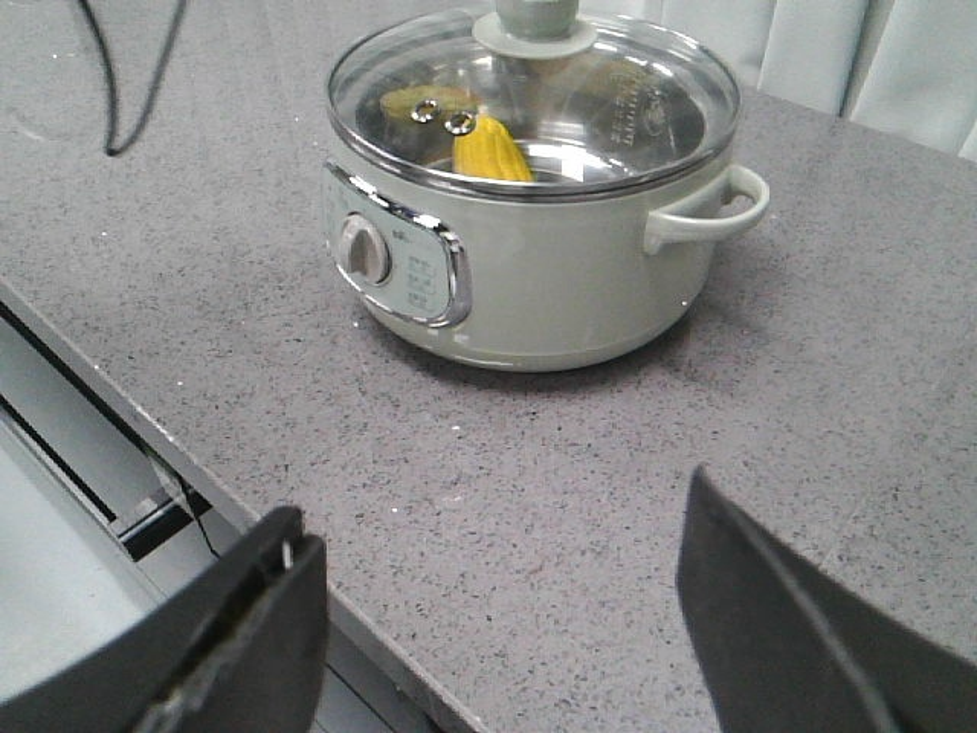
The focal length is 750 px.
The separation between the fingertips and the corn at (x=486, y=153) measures 0.384 m.
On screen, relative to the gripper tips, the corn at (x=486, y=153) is higher.
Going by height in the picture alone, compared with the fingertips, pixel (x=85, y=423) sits higher.
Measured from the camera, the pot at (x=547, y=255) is 0.376 m away.
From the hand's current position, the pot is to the right.
